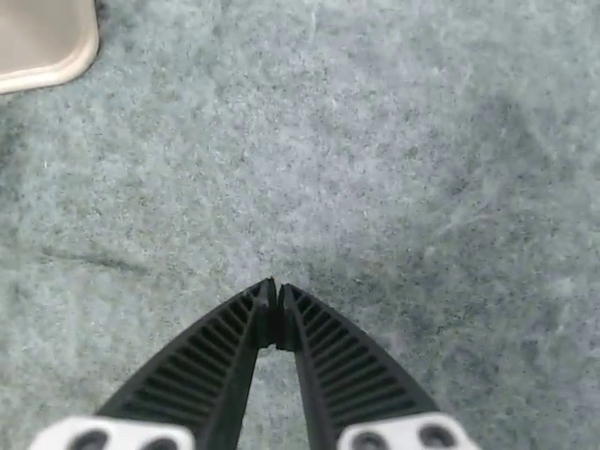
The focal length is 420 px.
Depth of pixel <259, 22> from the viewer, in m? No need to be exact. Just the number.

0.18

Tell me the distance between the camera and pixel <73, 164>. I need it in m. No need to be exact. Just the number.

0.17

Depth reading at pixel <412, 292>, in m? No need to be exact. Just the number.

0.15

Looking at this photo, what's the depth of pixel <574, 211>, in m? No need to be exact. Just the number.

0.16

Distance from camera to pixel <548, 18>: does it exceed 0.073m?

Yes

Estimate the real-world distance between pixel <133, 310> and pixel <412, 292>. I need it in m. No need to be exact. Just the number.

0.10

